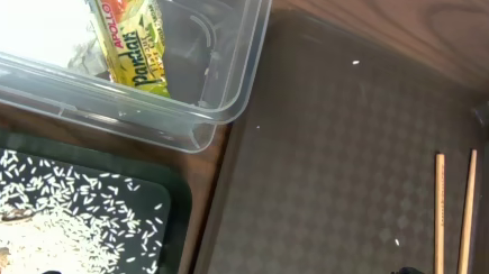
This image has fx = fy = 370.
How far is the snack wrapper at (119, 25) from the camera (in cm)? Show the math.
Actual size ~ 4.9 cm
Endpoints: (98, 34), (159, 9)
Size in pixels = sqrt((159 - 98)**2 + (34 - 9)**2) = 66 px
Depth = focal length * actual size / size in pixels = 370 * 4.9 / 66 = 27.5 cm
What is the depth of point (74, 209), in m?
0.276
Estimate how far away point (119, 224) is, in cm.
28.4
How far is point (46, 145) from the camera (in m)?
0.276
